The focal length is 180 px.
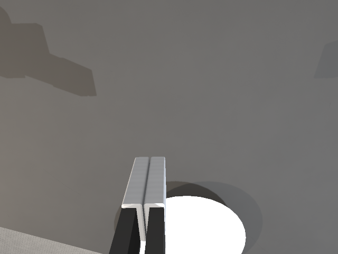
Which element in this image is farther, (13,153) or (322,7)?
(13,153)

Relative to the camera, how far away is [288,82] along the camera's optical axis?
18.6cm

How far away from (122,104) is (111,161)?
0.243ft

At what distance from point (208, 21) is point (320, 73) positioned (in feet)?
0.420

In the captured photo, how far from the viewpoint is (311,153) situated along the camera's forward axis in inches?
8.57

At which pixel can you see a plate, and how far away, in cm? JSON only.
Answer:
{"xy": [201, 227], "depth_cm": 25.5}

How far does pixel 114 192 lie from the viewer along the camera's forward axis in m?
0.235

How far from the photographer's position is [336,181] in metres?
0.234

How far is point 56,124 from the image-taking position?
0.199 m

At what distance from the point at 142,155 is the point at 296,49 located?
0.650ft

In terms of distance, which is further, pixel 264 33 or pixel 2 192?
pixel 2 192

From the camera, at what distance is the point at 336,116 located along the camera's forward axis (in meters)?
0.201

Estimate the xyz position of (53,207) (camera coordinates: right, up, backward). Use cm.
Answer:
(-15.9, -11.0, -24.2)

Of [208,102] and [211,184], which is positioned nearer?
[208,102]

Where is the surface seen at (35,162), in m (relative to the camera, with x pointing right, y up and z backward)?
(-0.164, -0.044, -0.216)

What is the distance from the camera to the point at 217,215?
23.9 centimetres

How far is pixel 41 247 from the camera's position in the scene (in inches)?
60.80

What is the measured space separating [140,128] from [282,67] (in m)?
0.163
